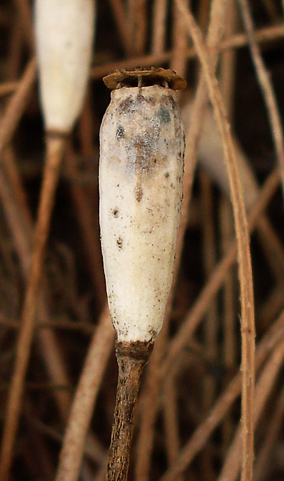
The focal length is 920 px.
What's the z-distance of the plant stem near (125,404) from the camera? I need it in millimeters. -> Approximately 68 millimeters.
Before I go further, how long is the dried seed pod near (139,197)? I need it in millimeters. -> Roughly 20 millimeters at its longest.
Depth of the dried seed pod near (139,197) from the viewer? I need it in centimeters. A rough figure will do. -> Its depth is about 7 centimeters.
